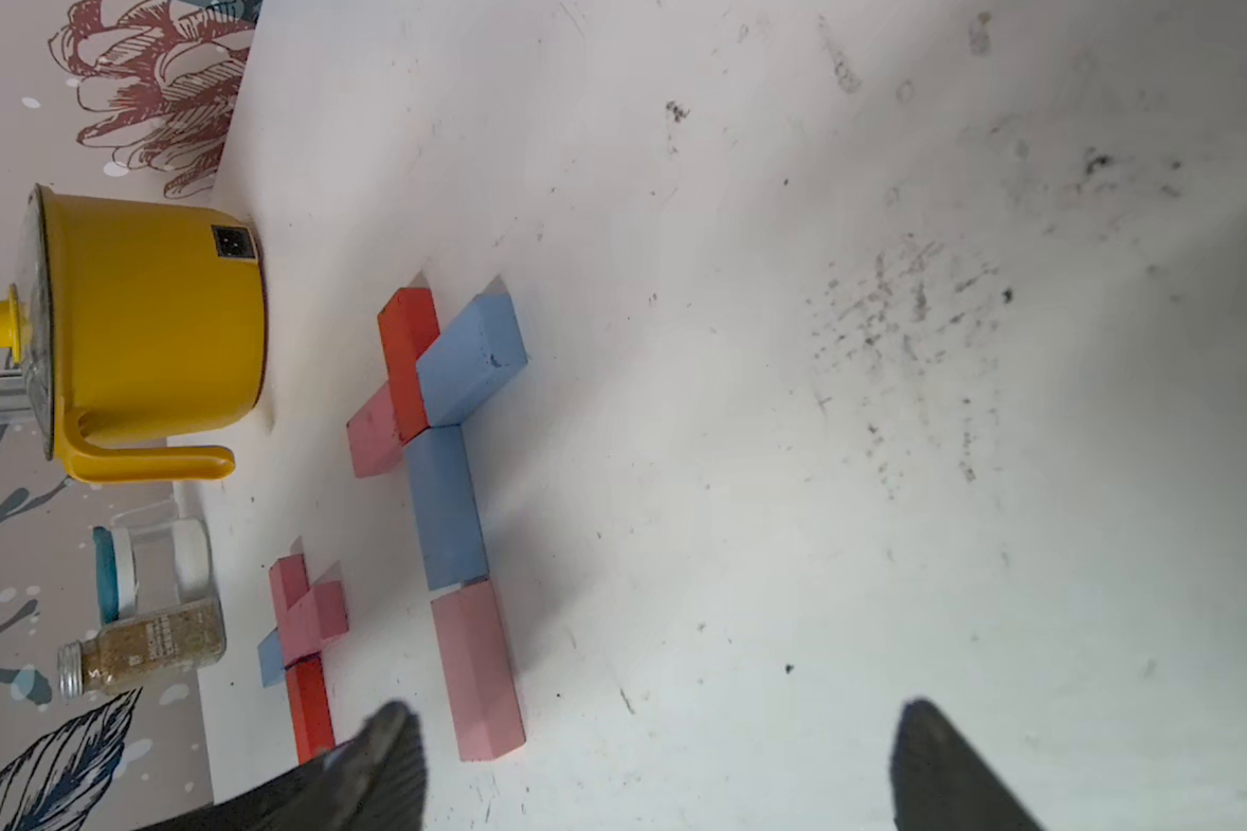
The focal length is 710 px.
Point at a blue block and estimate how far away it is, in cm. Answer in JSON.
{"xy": [474, 355], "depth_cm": 27.0}
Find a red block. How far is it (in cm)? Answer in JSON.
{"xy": [411, 310], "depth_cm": 31.7}
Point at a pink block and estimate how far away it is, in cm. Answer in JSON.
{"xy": [467, 611], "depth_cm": 28.5}
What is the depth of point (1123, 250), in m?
0.127
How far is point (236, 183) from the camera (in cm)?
57.2
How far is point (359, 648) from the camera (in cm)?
40.7
